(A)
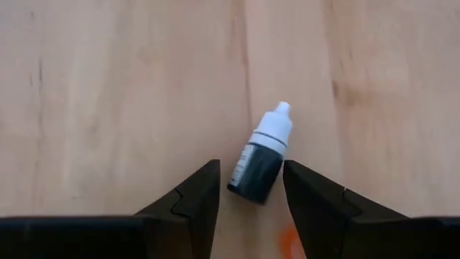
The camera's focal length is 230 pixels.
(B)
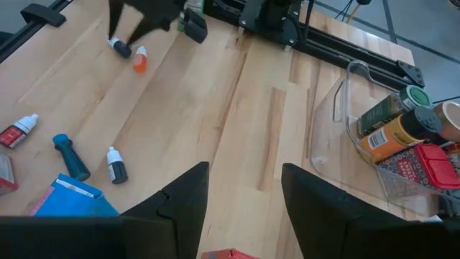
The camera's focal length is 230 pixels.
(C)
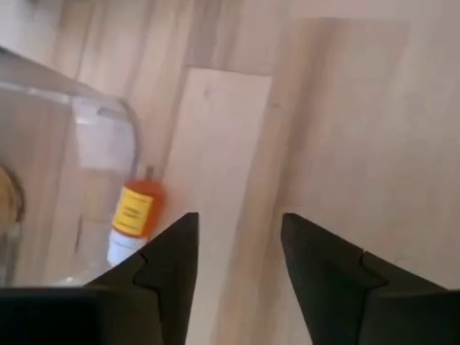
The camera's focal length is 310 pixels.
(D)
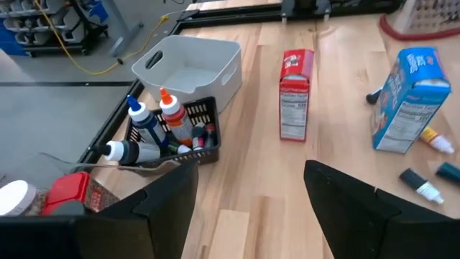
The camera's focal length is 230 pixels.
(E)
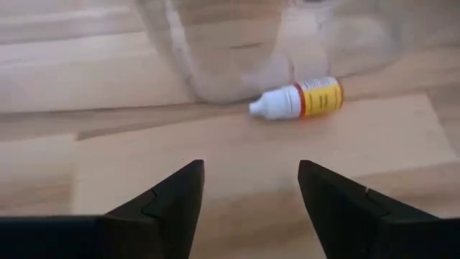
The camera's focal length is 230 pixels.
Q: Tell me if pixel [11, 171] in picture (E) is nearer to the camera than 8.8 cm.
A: No.
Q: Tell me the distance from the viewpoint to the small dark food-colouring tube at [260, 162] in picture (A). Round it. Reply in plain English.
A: Depth: 10 cm.
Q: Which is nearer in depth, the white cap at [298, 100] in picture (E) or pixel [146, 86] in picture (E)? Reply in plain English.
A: The white cap at [298, 100] in picture (E) sits closer.
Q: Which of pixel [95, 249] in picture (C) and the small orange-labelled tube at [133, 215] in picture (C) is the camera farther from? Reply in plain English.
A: Pixel [95, 249] in picture (C) is further.
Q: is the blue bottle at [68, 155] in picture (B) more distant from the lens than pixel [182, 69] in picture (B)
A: No.
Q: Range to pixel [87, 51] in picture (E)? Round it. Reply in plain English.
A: About 15 cm.
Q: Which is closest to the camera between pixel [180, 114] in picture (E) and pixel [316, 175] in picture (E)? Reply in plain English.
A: The closer one is pixel [316, 175] in picture (E).
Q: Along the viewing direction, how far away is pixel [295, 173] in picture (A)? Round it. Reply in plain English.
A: Maybe 9 cm.
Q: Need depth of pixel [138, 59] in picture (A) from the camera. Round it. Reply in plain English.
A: Looks like 12 cm.
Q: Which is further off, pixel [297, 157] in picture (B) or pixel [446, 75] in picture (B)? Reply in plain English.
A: I'd go with pixel [446, 75] in picture (B).
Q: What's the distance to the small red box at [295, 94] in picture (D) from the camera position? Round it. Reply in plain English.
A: 30 cm from the camera.
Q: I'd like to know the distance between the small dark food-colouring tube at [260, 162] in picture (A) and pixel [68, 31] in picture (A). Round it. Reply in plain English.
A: They're about 12 cm apart.
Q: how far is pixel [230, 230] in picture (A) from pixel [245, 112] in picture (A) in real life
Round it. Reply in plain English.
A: About 6 cm.
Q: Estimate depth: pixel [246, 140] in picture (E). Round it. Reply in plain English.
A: That's 13 cm.
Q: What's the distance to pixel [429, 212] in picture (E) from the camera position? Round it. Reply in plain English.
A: Roughly 12 cm.
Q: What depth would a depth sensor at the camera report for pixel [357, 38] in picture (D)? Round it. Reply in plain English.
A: About 53 cm.
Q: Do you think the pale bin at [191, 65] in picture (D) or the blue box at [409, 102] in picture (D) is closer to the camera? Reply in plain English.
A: The blue box sits closer.
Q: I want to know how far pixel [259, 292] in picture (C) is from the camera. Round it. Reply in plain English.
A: The camera is 13 cm from pixel [259, 292] in picture (C).
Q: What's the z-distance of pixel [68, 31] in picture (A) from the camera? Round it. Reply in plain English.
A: Around 12 cm.
